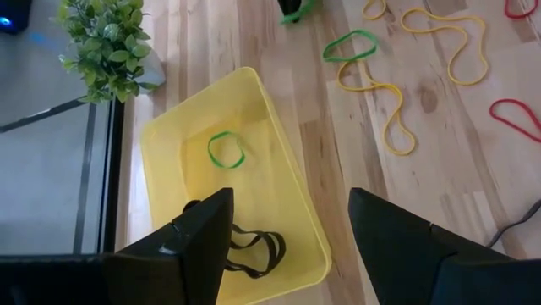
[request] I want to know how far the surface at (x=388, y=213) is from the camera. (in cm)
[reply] About 8.1 centimetres.
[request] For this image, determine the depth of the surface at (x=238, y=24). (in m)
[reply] About 0.449 metres.
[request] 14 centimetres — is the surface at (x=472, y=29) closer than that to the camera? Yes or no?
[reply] No.
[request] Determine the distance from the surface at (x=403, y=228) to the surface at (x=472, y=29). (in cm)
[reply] About 34.7 centimetres.
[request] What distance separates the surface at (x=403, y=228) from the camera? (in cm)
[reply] About 7.2 centimetres.
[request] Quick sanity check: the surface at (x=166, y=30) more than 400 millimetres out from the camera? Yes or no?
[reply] Yes.
